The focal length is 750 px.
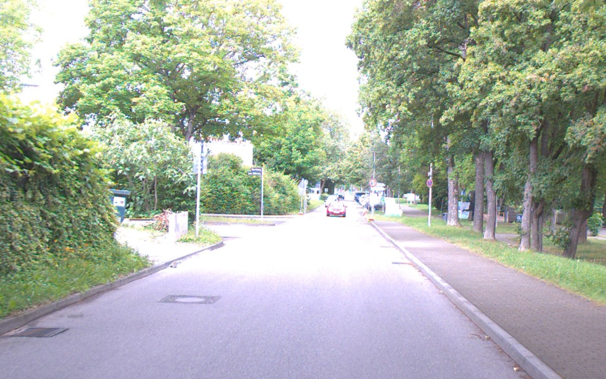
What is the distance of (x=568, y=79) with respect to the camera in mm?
16848

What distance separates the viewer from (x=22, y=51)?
109 ft

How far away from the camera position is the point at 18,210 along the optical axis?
11.2m

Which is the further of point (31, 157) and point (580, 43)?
point (580, 43)

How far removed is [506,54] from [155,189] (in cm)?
1390

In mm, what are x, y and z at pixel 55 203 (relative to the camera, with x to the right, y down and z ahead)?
(-4024, 222, 12639)

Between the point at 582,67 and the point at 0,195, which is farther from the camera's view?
the point at 582,67

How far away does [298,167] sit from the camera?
78.5 metres

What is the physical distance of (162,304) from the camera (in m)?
11.0

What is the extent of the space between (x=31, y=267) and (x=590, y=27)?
14260mm

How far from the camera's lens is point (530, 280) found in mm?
13493

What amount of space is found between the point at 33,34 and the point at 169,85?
6889 millimetres

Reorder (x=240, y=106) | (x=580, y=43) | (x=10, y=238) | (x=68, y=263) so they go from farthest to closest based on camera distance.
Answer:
(x=240, y=106) → (x=580, y=43) → (x=68, y=263) → (x=10, y=238)

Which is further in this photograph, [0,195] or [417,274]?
[417,274]

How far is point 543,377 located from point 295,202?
5972 centimetres

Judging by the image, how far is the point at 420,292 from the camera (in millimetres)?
12879

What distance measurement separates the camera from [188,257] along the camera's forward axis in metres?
18.4

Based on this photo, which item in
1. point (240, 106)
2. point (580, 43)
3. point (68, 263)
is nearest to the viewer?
point (68, 263)

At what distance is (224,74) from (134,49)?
455cm

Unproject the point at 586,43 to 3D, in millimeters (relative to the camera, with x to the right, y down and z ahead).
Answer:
(7042, -3481, 18304)

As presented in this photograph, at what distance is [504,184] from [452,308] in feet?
50.7

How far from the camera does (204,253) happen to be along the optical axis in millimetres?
20015

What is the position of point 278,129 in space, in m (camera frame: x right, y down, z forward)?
(-1.43, -3.29, 43.96)
